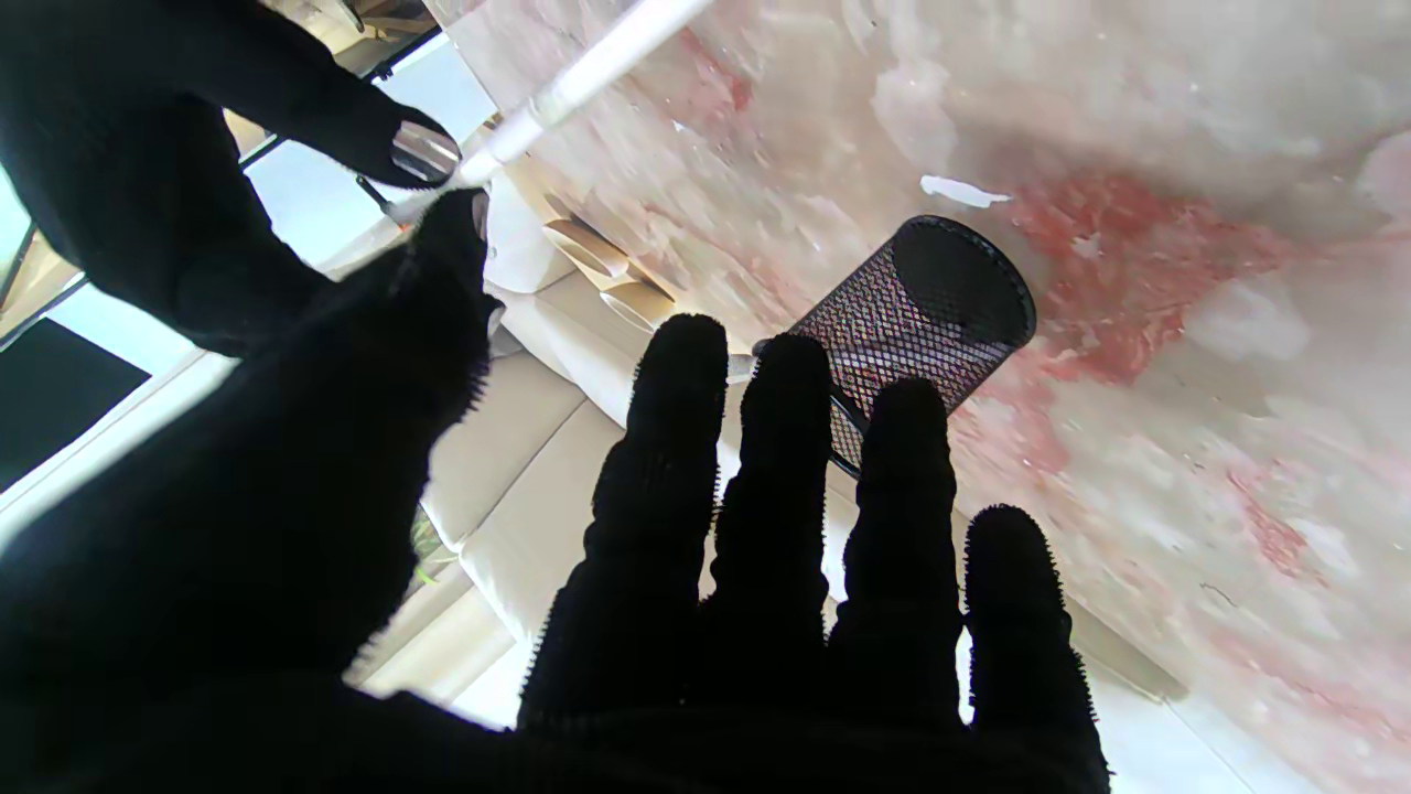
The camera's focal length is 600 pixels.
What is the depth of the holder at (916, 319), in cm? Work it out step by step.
Physical size ≈ 7.8 cm
Opposite edges: (846, 278), (960, 403)
Size in pixels = √((960 − 846)² + (403 − 278)²) = 169 px
Distance from the camera = focal length × physical size ÷ size in pixels = 600 × 7.8 ÷ 169 = 27.7 cm
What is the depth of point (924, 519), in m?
0.118
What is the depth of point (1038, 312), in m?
0.264
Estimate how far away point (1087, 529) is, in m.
0.372
